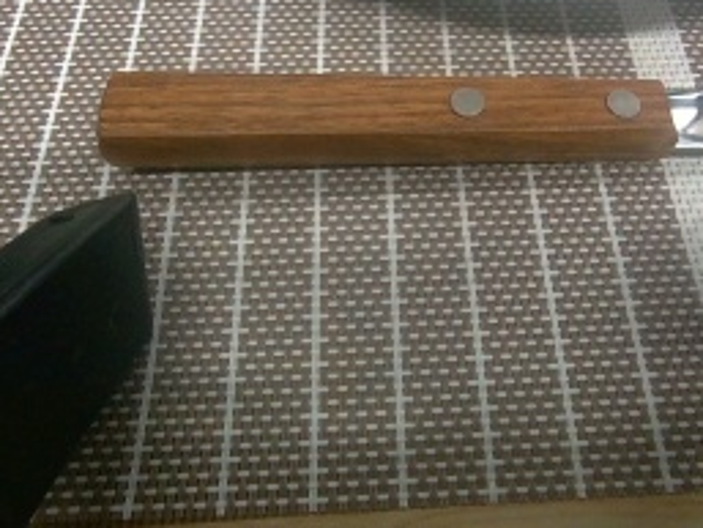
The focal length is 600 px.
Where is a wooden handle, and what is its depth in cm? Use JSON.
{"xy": [184, 121], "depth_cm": 9.8}
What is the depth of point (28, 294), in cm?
6.0
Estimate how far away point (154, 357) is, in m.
0.093
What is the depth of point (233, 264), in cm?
10.1
